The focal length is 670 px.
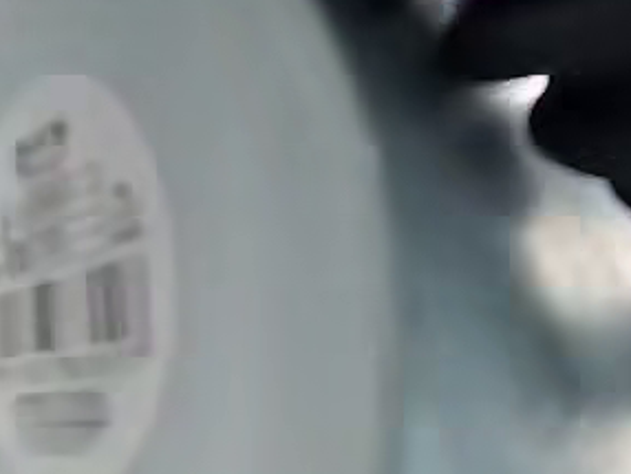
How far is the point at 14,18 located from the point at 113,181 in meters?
0.030

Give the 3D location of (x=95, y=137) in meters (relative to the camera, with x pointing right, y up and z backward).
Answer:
(-0.027, 0.012, -0.082)

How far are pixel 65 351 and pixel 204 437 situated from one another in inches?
1.02

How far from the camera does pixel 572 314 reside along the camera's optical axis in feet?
0.253

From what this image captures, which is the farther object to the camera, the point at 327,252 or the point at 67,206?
the point at 67,206

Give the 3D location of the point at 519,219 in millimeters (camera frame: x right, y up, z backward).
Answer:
(22, 2, -72)

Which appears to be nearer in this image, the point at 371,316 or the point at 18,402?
the point at 371,316

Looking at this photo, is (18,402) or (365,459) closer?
(365,459)

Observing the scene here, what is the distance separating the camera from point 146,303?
0.255 feet

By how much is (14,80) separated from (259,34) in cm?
4.4

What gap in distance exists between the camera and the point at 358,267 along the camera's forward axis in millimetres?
64

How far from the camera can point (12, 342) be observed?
0.305 feet

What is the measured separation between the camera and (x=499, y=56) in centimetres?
6.1

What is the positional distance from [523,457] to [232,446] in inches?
1.27

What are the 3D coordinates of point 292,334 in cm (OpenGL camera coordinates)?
(-0.2, -1.0, -6.6)

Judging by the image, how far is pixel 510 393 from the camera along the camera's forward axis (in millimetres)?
71

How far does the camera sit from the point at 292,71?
0.064m

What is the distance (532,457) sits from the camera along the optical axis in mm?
74

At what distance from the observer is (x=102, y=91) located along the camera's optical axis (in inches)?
3.21

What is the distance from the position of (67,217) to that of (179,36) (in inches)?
1.12
